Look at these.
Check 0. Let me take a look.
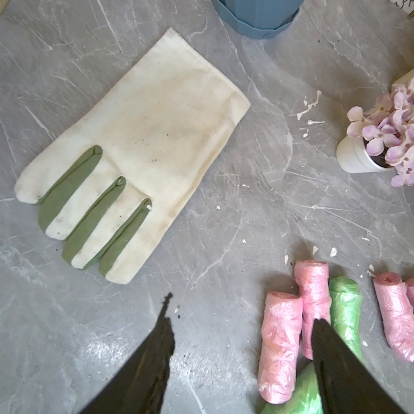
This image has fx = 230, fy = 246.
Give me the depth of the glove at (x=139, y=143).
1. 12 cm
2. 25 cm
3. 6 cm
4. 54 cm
2. 25 cm
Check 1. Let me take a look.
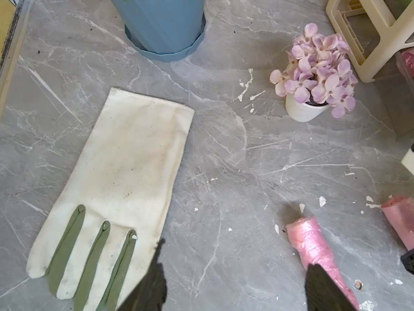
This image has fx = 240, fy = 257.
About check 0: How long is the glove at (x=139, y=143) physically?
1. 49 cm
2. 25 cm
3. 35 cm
2. 25 cm
